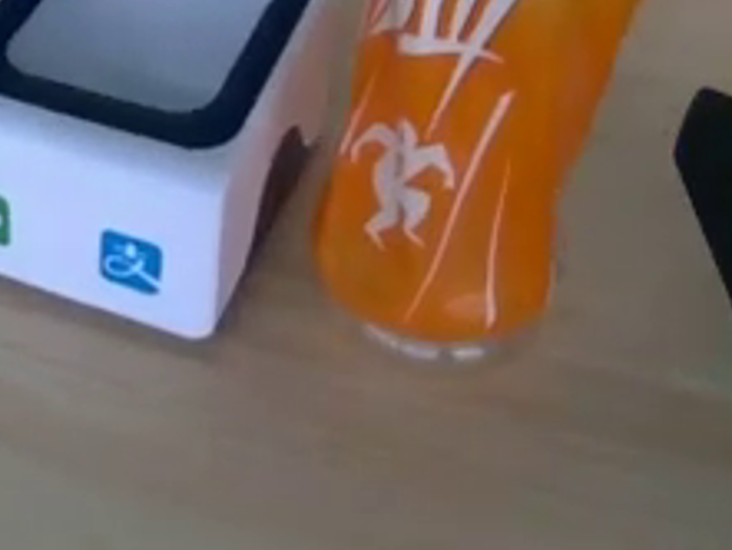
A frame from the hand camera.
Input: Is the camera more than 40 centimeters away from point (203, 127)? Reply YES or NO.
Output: NO
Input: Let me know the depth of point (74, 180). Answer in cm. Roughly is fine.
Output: 28 centimeters
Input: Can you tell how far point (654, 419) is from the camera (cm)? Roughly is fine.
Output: 33 centimeters
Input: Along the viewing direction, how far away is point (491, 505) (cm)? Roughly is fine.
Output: 30 centimeters
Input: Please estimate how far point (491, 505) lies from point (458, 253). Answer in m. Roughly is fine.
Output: 0.07 meters
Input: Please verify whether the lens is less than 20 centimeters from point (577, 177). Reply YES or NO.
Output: NO
